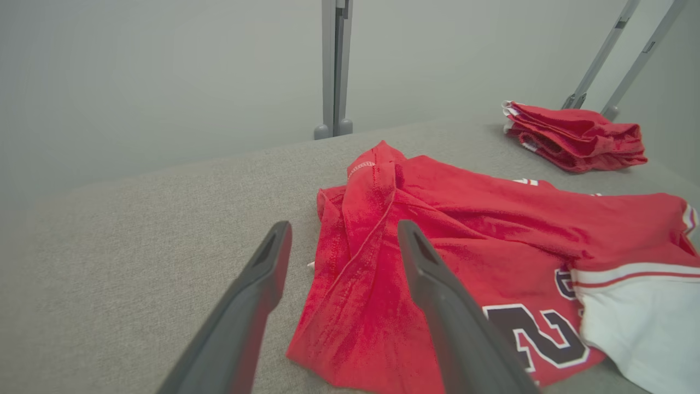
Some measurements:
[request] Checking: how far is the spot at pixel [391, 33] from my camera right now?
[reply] It's about 62.6 cm away.
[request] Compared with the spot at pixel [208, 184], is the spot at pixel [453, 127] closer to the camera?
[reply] no
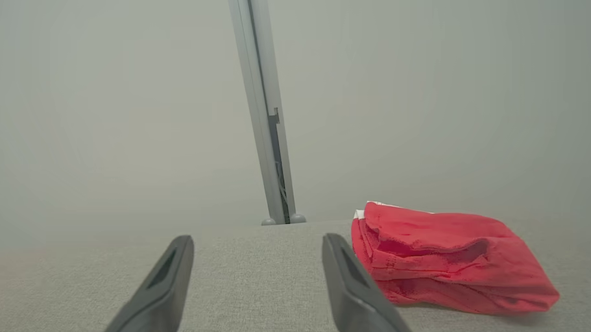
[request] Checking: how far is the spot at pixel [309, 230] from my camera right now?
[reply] It's about 46.0 cm away.
